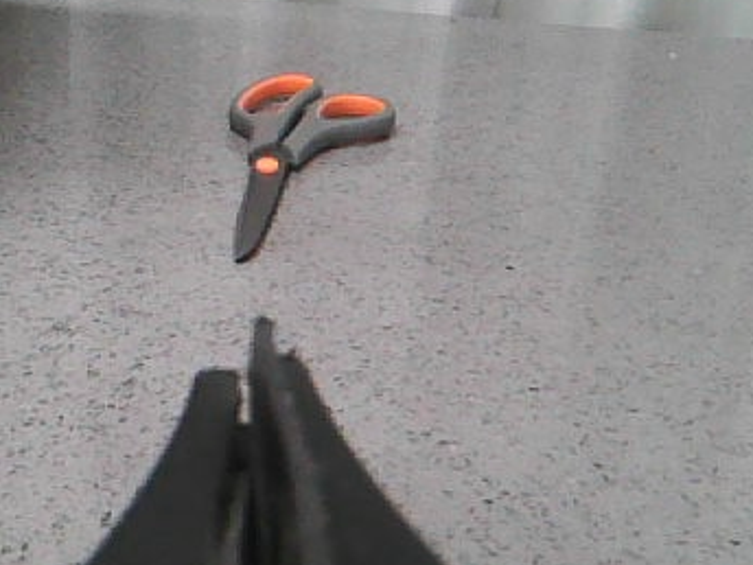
Please estimate the fingertips' distance from the scissors @ <287, 152>. (in meters) A rough figure will do. Answer: 0.36 meters
